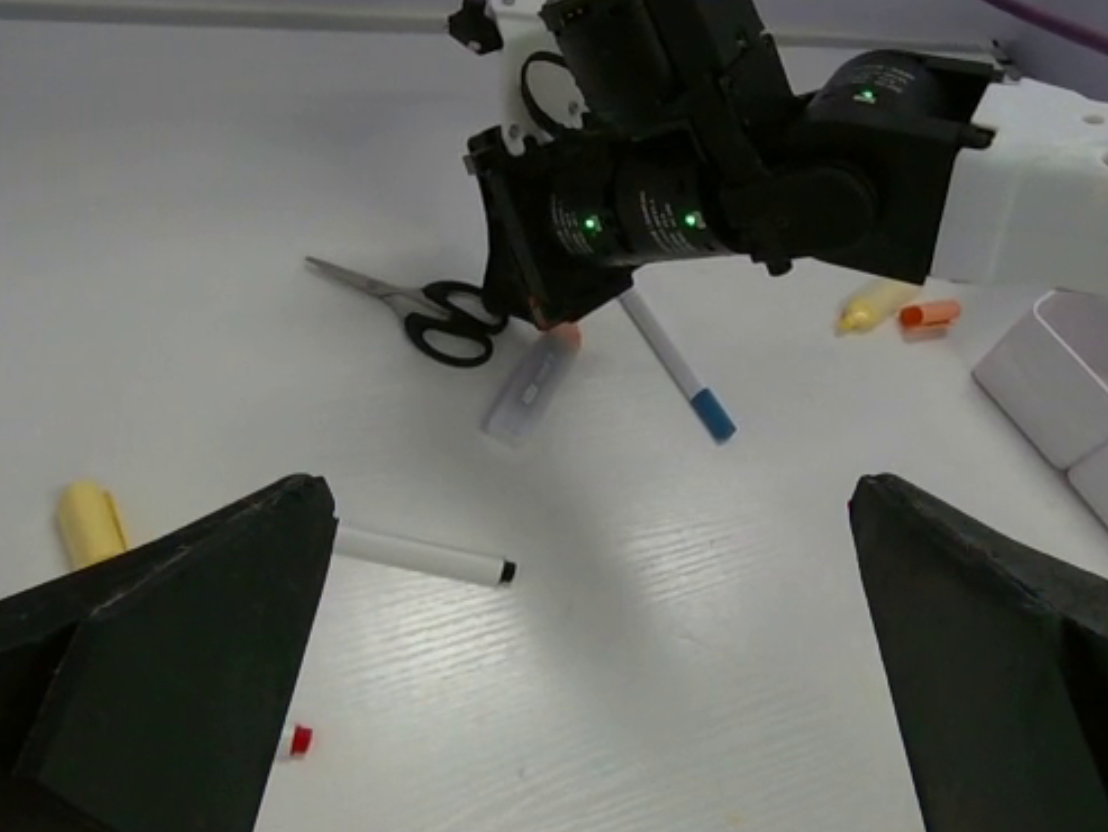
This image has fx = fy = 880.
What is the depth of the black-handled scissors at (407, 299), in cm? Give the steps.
Physical size ≈ 9.6 cm
Edges: (341, 266), (493, 342)
Size in pixels = √((493 - 341)² + (342 - 266)²) = 170 px
Distance = focal length · physical size / size in pixels = 880 · 9.6 / 170 = 49.7 cm
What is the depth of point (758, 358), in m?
0.56
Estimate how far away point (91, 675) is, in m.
0.08
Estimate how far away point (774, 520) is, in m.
0.49
